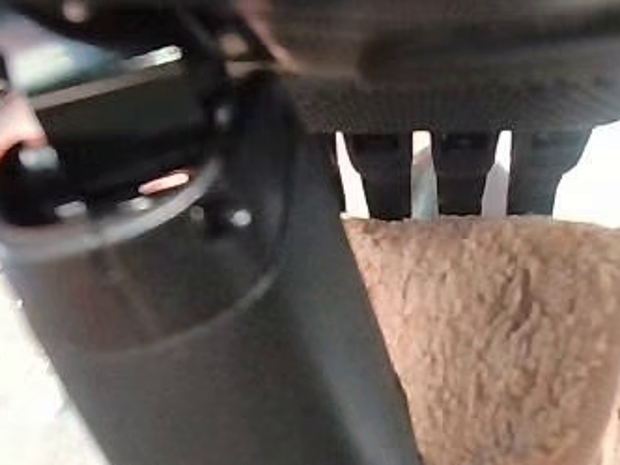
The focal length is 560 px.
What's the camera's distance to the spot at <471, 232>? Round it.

10 cm

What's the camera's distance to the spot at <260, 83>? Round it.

6 cm

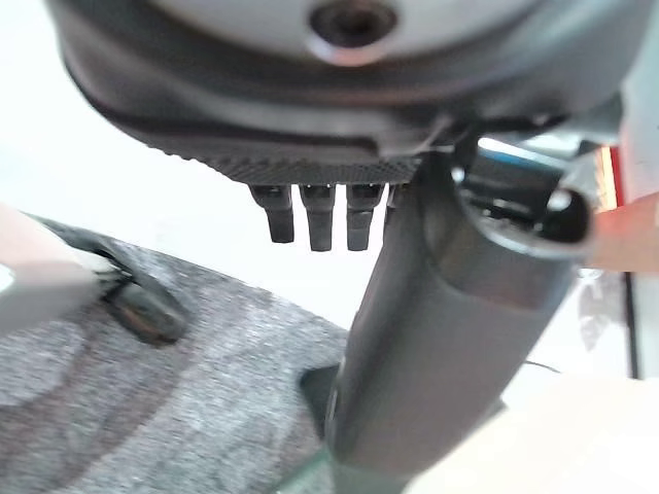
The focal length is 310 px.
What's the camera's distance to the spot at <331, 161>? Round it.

6 cm

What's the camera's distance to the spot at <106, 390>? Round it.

40 cm

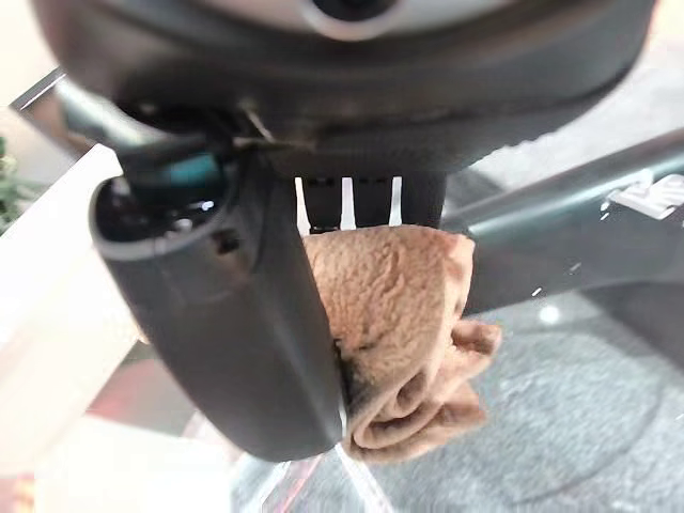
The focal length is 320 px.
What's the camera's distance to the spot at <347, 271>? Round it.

9 cm

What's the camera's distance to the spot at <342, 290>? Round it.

9 cm

